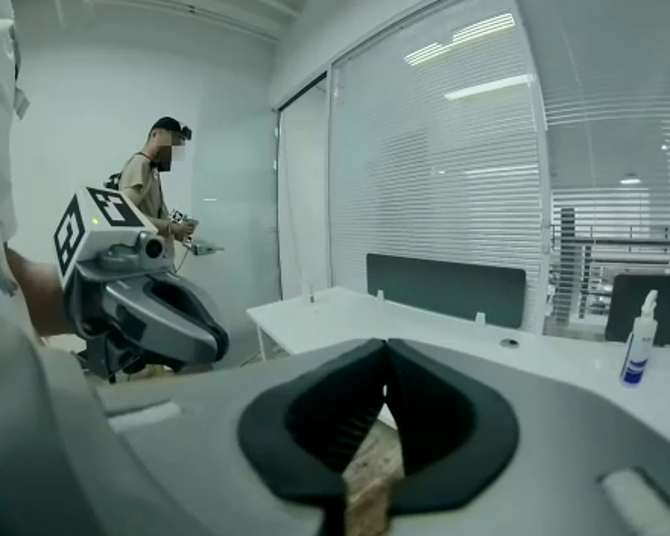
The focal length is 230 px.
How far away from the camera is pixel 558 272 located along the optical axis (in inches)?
22.11

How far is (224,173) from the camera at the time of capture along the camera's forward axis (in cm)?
203.0

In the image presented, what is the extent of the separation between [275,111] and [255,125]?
278 mm

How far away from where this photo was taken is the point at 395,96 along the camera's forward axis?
37.89 inches

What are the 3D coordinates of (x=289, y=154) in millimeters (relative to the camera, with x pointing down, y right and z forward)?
(-1044, -463, 2000)

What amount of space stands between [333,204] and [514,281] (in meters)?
1.142

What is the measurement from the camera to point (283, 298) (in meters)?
2.431

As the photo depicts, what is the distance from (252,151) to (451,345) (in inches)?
93.43

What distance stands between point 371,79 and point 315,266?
137.9 centimetres

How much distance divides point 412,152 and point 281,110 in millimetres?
1852

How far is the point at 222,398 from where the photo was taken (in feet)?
0.189

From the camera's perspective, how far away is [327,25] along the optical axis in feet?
4.411

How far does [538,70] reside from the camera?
42.9 centimetres

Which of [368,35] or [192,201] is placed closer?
[368,35]

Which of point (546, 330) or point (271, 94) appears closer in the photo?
point (546, 330)

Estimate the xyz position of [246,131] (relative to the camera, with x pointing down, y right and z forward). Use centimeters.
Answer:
(-133.9, -96.0, 207.4)

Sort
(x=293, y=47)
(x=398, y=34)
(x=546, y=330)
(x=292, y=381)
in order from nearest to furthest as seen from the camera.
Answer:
(x=292, y=381)
(x=546, y=330)
(x=398, y=34)
(x=293, y=47)

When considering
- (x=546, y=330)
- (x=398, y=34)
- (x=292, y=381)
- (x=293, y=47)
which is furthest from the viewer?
(x=293, y=47)

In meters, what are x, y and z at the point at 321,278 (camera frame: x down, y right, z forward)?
(0.082, -0.105, 1.781)

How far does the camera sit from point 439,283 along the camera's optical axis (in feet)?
3.049

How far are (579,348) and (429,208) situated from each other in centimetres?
81.0

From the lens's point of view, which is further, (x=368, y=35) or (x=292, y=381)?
(x=368, y=35)

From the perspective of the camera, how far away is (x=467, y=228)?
81.5cm
